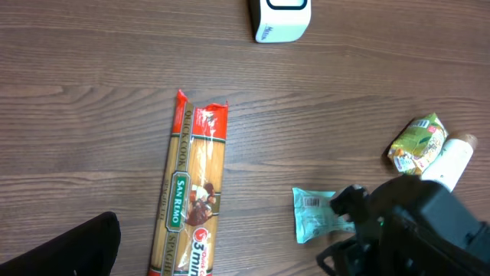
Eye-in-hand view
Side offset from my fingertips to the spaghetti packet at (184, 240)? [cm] 8.1 to the left
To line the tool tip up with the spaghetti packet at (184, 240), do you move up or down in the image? down
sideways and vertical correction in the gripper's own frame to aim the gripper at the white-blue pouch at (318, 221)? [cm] 12.3 to the right, 23.7 down
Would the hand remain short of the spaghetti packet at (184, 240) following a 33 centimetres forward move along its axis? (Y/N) N
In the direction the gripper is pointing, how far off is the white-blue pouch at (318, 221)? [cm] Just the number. 24.3
